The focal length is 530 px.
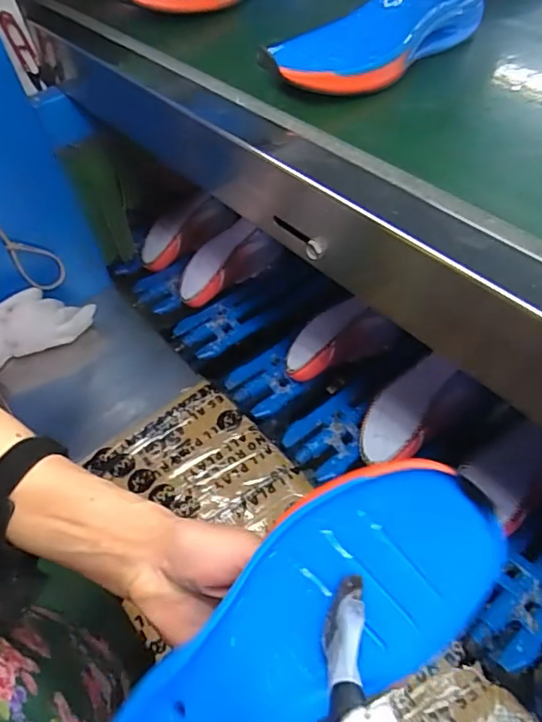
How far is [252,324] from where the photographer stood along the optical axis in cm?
86.7

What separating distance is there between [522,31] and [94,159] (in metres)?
0.616

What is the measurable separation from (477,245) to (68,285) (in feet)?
2.350

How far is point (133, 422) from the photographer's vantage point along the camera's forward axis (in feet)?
2.371

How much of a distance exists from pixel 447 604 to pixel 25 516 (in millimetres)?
252

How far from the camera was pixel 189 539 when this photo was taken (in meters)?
0.313

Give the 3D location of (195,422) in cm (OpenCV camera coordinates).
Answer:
(-10.0, 8.2, 70.4)

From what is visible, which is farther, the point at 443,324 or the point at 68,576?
the point at 68,576

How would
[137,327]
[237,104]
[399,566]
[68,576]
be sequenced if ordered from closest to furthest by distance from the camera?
[399,566] → [237,104] → [68,576] → [137,327]

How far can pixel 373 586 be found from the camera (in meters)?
0.271

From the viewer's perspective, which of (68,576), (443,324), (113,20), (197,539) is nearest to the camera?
(197,539)

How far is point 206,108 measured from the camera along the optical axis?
45.9cm

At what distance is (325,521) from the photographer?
281mm

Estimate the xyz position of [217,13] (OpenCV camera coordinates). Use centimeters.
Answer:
(-6.2, -41.0, 63.1)

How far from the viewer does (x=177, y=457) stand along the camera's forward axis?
0.679 meters

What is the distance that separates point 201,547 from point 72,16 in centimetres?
66.2

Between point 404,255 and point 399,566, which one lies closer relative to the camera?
point 399,566

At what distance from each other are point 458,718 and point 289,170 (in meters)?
0.497

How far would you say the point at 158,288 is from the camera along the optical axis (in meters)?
0.928

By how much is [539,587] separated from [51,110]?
0.826 meters

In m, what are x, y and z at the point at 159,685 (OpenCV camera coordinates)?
(-0.057, 0.167, 0.273)

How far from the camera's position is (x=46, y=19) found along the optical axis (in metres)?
0.648

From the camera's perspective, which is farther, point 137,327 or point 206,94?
point 137,327
